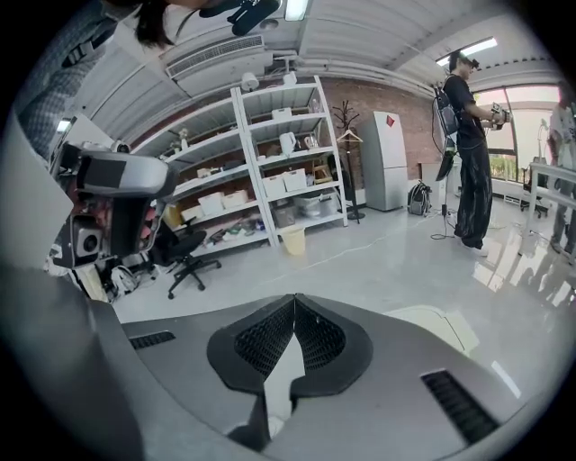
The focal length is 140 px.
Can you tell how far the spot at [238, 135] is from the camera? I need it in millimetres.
1322 millimetres.
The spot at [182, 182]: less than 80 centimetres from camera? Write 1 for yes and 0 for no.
0
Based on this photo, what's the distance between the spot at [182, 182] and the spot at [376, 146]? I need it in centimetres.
306.8 centimetres.
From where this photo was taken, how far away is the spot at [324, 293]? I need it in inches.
33.4 inches.
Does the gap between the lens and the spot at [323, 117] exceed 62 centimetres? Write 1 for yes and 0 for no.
1
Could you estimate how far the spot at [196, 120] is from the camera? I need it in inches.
47.8 inches.
